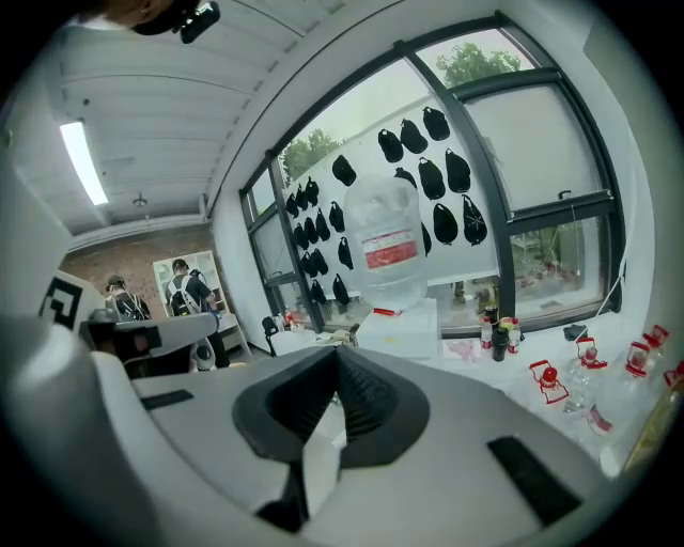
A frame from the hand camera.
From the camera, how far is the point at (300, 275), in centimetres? ~166.1 cm
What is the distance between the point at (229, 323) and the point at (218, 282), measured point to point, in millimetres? ~805 mm
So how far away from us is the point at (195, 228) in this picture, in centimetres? ~240.5 cm
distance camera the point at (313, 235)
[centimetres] ~151.3 cm
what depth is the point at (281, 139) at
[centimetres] ~144.3 cm
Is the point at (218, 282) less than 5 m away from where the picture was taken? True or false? true
